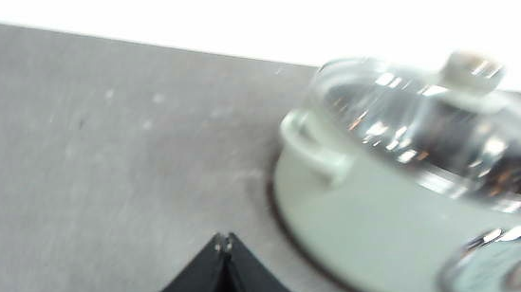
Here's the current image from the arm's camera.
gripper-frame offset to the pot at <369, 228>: Right by 11 cm / down by 9 cm / forward by 18 cm.
